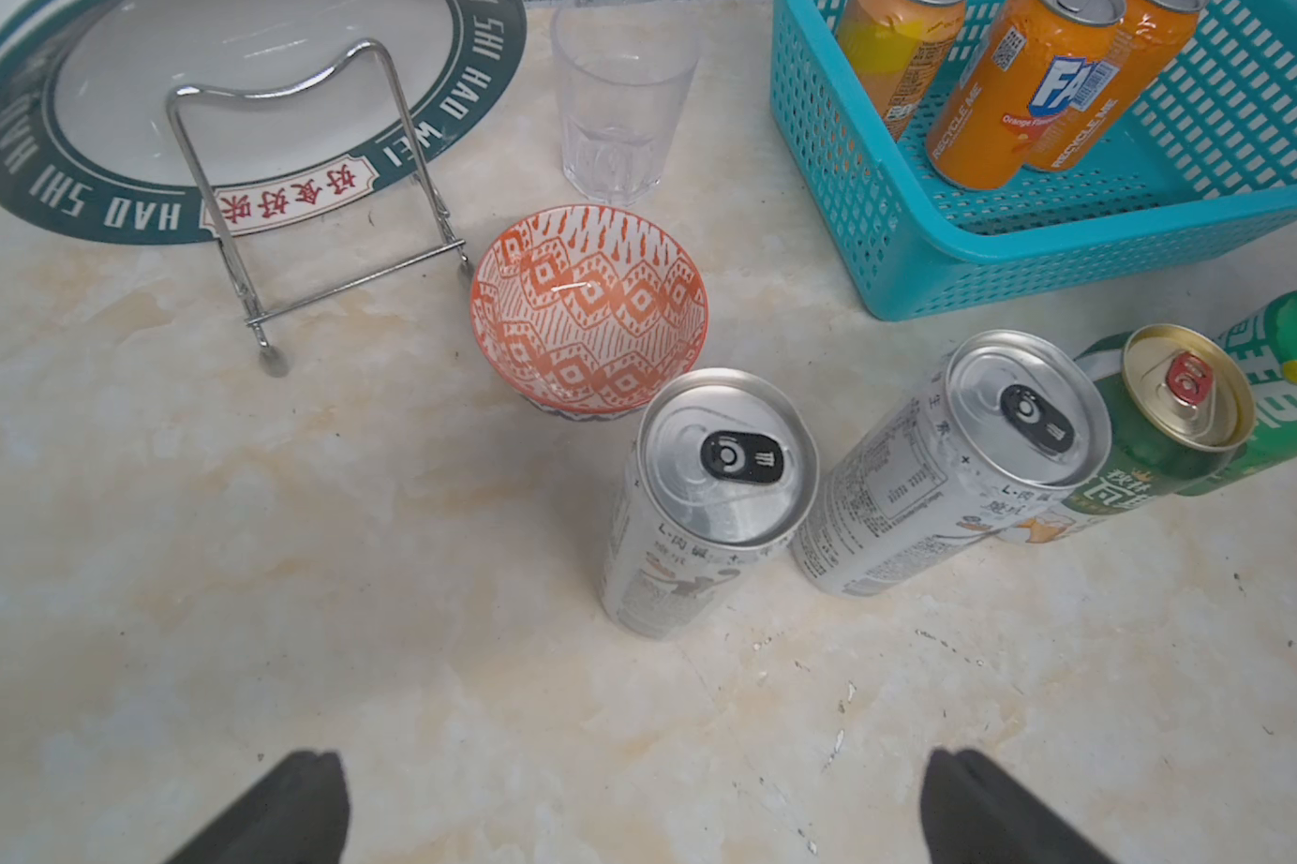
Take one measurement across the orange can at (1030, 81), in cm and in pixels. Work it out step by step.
Real size ≈ 6.1 cm
Endpoints: (977, 48), (1069, 106)
Apparent size = √((1069 - 977)² + (106 - 48)²) = 109 px
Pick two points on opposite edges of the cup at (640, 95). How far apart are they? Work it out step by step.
Real size ≈ 6.9 cm
Endpoints: (558, 95), (686, 95)
Apparent size = 686 - 558 = 128 px
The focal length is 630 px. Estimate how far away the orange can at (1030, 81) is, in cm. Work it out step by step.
Distance = focal length · real size / apparent size = 630 · 6.1 / 109 = 35.3 cm
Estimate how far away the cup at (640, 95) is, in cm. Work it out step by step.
Distance = focal length · real size / apparent size = 630 · 6.9 / 128 = 34.0 cm
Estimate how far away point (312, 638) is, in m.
0.277
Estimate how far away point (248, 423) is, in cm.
31.5
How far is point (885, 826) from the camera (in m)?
0.271
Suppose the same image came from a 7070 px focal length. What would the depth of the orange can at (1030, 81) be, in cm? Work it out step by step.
Distance = focal length · real size / apparent size = 7070 · 6.1 / 109 = 395.7 cm
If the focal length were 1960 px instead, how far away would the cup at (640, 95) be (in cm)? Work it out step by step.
Distance = focal length · real size / apparent size = 1960 · 6.9 / 128 = 105.7 cm
